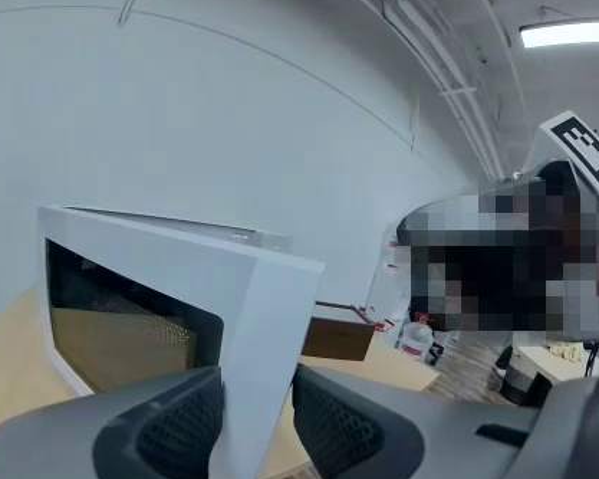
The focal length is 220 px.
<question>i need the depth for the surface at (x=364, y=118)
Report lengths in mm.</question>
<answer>1862 millimeters</answer>
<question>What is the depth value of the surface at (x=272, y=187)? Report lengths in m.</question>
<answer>1.399 meters</answer>
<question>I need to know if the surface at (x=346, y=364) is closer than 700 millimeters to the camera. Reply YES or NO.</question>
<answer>YES</answer>
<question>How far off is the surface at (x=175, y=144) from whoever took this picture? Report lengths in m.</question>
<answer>1.013 meters</answer>
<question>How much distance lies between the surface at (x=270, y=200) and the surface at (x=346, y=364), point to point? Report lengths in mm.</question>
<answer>1118 millimeters</answer>
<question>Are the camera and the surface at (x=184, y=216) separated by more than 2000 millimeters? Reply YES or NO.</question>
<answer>NO</answer>
